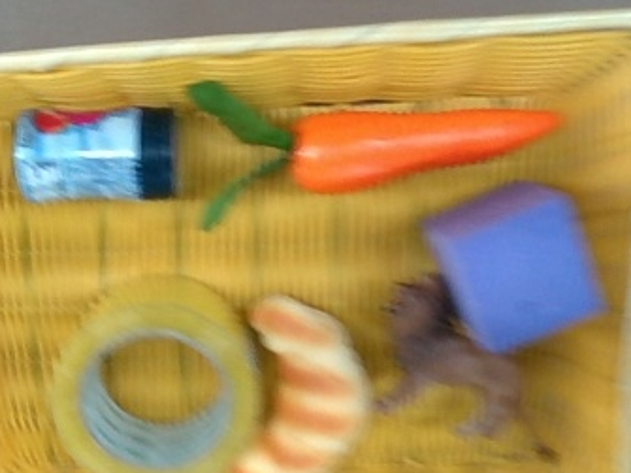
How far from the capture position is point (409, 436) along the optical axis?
44.8cm

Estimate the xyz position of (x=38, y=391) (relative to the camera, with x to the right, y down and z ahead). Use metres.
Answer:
(-0.168, 0.094, 0.428)

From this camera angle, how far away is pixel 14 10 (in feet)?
1.246

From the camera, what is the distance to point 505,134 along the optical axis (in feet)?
1.273

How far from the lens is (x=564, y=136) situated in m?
0.406

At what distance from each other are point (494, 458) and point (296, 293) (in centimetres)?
15.8

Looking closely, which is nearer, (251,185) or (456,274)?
(456,274)

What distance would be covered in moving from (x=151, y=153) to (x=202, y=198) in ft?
0.203

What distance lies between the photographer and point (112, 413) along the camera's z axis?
1.372 feet

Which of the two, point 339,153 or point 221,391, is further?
point 221,391

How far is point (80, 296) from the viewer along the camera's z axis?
1.364 ft

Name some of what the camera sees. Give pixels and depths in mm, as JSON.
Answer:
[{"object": "tape", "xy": [157, 409], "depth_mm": 437}]

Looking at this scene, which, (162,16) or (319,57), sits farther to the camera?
(162,16)

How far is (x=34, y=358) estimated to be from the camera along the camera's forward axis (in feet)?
1.386

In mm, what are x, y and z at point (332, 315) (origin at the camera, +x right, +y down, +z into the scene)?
(9, 46, 428)

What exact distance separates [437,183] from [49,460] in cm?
29.1

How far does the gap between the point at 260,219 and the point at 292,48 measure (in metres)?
0.112

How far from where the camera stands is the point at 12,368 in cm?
42.4
